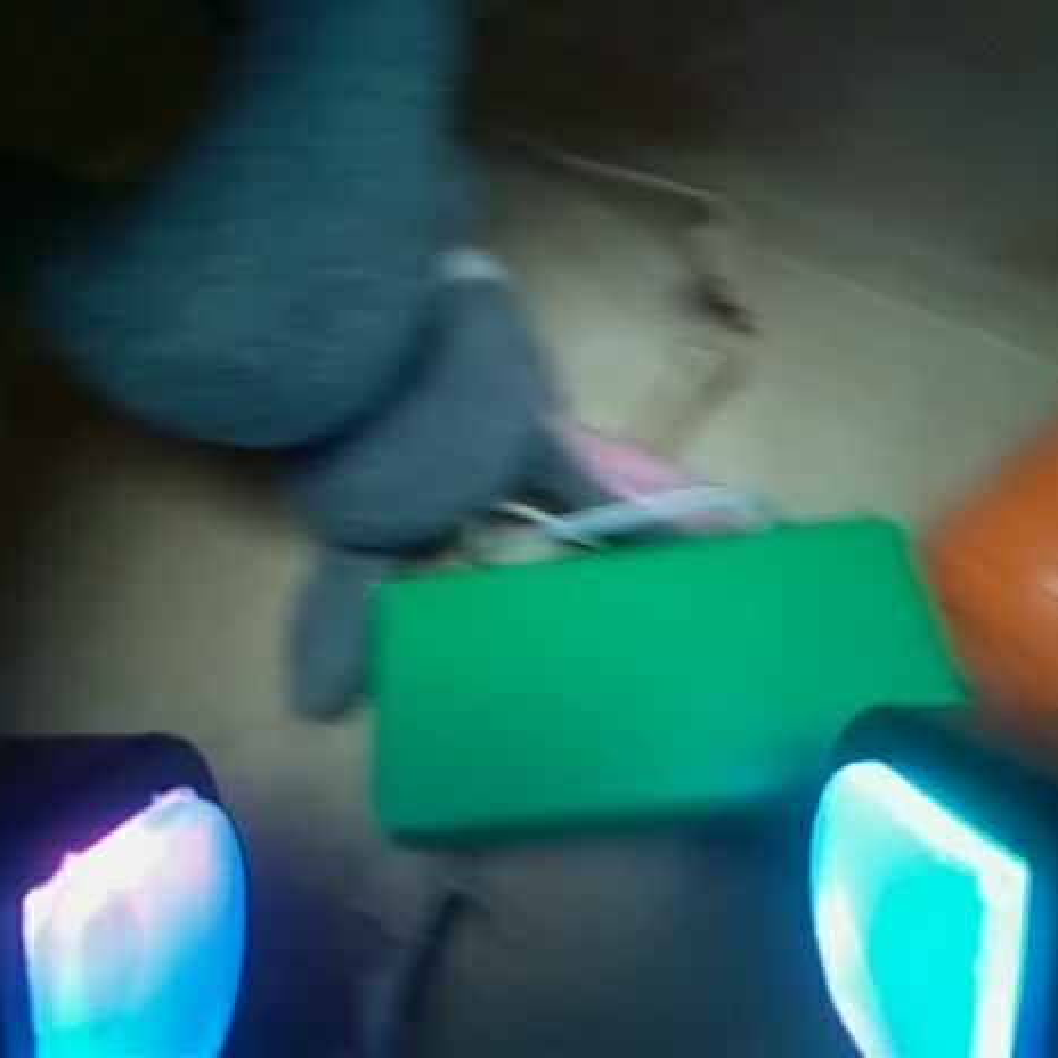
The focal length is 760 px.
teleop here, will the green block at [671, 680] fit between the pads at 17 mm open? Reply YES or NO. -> NO
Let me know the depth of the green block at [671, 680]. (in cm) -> 7.8 cm
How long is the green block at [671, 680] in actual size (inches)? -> 2.3 in
